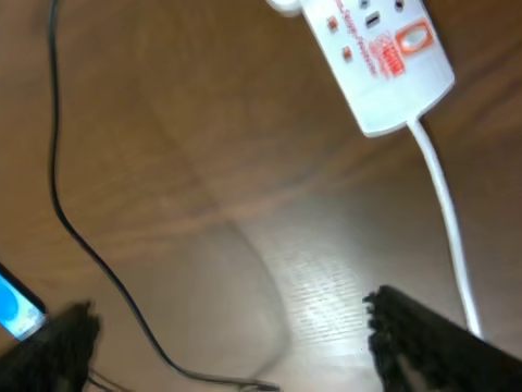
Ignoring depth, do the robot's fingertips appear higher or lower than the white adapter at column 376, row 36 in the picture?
lower

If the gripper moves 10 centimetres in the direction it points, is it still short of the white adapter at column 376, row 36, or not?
yes

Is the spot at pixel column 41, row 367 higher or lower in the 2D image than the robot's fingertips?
lower

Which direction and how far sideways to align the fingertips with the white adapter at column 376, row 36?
right 10.2 centimetres

